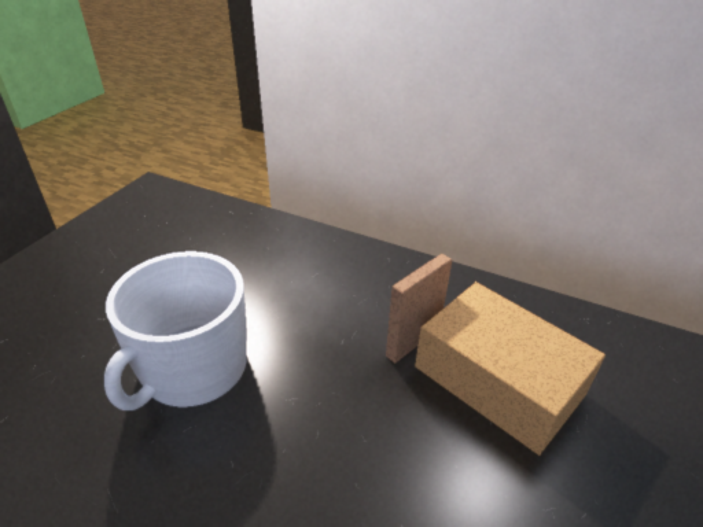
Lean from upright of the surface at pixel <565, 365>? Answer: 90°
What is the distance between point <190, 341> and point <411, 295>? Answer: 159 mm
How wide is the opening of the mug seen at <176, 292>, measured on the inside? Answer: 85 mm
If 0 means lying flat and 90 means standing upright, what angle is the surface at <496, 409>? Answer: 90°
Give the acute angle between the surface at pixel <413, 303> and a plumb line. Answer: 0°
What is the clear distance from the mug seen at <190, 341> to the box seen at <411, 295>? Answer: 108 mm
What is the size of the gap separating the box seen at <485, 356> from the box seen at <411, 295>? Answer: 12 mm
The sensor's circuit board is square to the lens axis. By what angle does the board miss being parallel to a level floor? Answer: 51°
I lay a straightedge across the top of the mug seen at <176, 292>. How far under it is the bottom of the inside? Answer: 72 mm
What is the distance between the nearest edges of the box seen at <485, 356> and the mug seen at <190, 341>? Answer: 131 mm
